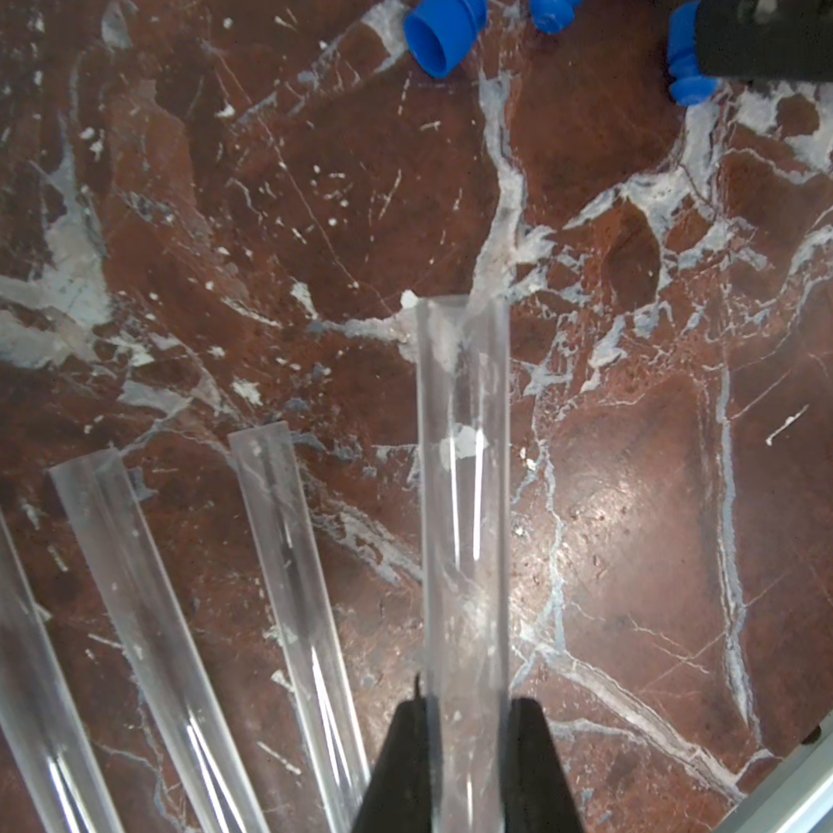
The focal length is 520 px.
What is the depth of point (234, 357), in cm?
14.5
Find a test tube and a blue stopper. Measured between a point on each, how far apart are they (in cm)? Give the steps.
Test tube: at (94, 485), depth: about 14.2 cm
Blue stopper: at (445, 22), depth: about 13.1 cm
Gap in the image plane: about 14.6 cm
Depth gap = 14.2 - 13.1 = 1.1 cm
Total distance = sqrt(gap in the image plane^2 + depth gap^2) = sqrt(14.6^2 + 1.1^2) = 14.6 cm
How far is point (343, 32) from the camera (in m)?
0.142
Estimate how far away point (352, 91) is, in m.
0.143
